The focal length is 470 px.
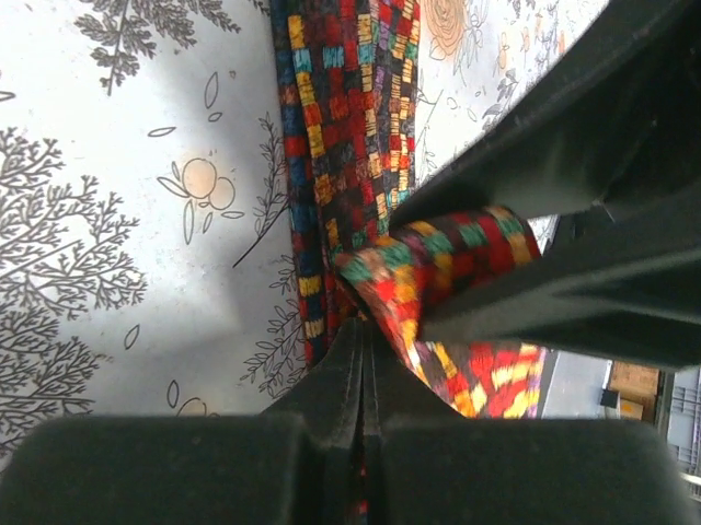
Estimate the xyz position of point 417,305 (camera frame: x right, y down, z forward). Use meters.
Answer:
(0.017, 0.011, 0.117)

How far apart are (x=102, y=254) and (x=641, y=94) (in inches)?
5.35

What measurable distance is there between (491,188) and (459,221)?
17mm

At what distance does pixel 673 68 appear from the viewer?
11.4 centimetres

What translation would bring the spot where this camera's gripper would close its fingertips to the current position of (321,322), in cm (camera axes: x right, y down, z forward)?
(-1.4, -0.1, 0.6)

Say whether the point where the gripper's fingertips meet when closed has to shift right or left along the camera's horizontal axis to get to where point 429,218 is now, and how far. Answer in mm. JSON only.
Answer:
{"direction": "right", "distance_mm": 19}

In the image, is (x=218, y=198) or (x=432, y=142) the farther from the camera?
(x=432, y=142)

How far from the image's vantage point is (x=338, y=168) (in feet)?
0.480

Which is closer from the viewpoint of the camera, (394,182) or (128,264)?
(128,264)

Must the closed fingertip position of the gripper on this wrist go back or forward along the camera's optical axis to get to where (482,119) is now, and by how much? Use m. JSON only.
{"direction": "forward", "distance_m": 0.106}

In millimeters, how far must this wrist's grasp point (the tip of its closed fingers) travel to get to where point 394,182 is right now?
58

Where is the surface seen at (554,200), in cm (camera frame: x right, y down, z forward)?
(6.6, -2.0, 14.8)

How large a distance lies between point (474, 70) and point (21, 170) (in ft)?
0.700

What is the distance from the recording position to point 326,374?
9.7 centimetres

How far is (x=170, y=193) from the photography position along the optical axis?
0.112 m

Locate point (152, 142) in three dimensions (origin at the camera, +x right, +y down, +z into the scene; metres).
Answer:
(-0.044, -0.027, 0.108)

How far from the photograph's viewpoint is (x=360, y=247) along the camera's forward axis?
116 millimetres

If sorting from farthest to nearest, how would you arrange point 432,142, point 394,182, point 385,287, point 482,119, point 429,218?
point 482,119 → point 432,142 → point 394,182 → point 429,218 → point 385,287

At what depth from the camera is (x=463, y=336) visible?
0.398ft

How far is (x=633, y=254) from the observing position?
0.094m

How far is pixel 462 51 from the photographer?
0.228 metres

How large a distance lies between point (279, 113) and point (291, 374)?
0.264 ft

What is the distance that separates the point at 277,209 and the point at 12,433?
0.265 ft

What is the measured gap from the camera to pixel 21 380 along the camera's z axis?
0.091 metres

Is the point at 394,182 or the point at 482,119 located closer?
the point at 394,182

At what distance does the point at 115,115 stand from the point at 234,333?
62mm

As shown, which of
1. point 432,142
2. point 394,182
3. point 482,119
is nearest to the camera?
point 394,182
